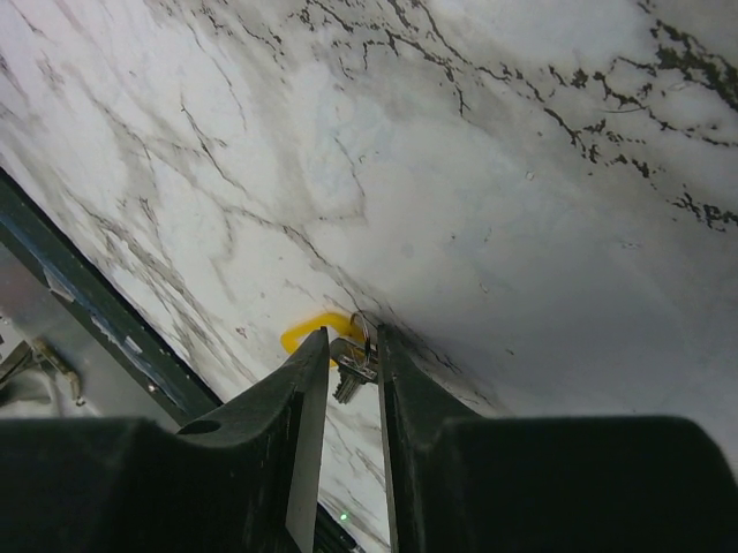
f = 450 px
Prompt: What distance separates the surface at (103, 114) from the surface at (685, 277)? I need it in cm.
Response: 19.4 centimetres

Prompt: What distance separates the surface at (716, 499) from the surface at (261, 191)? I need it in cm.
Response: 13.4 centimetres

Prompt: What distance separates the surface at (309, 436) from the surface at (301, 51)? I need it in cm.
Response: 9.1 centimetres

Prompt: Say which is more distant from the camera: the surface at (301, 51) or the surface at (261, 191).
Response: the surface at (261, 191)

Prompt: Find how much deeper the surface at (103, 114) is than the surface at (309, 436) in this image. I need it in cm.
Response: 6.2 centimetres

Prompt: Quick one: the surface at (685, 277) or the surface at (223, 27), which is farther out from the camera?
Response: the surface at (223, 27)

Prompt: What depth would a depth sensor at the camera report for the surface at (716, 499)? I need it in cm.
Response: 3.0 centimetres

